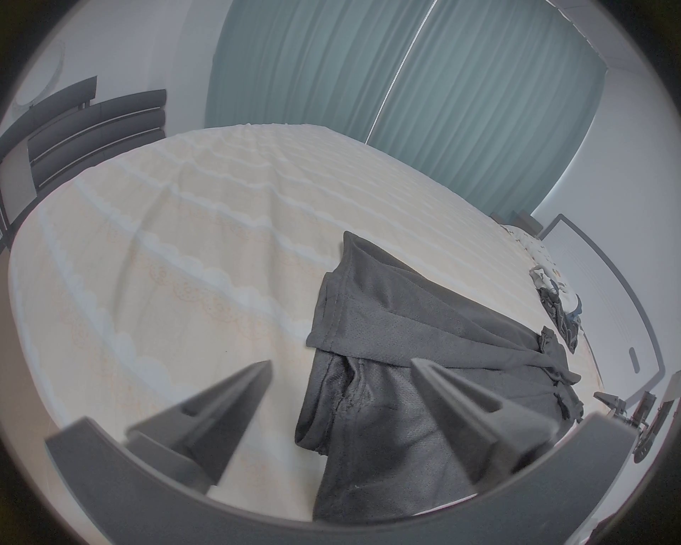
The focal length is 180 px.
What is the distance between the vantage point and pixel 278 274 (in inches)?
5.83

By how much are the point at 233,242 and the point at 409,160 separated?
1.580 meters

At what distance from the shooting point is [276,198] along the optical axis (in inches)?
8.63

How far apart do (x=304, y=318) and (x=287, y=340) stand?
22 millimetres

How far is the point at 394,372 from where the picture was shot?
11.0 centimetres

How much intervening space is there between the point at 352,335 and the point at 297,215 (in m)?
0.161

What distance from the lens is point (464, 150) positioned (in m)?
1.111

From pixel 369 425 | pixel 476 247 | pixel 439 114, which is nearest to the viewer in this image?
pixel 369 425

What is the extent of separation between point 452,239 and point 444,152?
4.321 feet

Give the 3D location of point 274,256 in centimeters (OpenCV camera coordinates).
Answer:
(-5.8, -1.5, 15.8)

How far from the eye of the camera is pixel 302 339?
0.397 ft

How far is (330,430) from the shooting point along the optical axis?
0.268 ft

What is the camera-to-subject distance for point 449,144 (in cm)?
112.2

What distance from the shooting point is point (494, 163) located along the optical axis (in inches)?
42.84

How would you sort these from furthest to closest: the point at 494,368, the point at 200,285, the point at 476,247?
the point at 476,247, the point at 494,368, the point at 200,285

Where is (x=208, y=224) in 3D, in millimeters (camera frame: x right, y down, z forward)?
(-129, -48, 153)

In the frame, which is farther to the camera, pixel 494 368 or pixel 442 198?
pixel 442 198

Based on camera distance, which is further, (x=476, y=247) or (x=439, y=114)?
(x=439, y=114)

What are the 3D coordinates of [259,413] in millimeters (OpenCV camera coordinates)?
(-44, 77, 80)

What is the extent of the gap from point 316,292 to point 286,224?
9.3cm

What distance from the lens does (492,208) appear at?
1.353m

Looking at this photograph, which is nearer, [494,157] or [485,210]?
[494,157]

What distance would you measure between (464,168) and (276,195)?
1657 mm
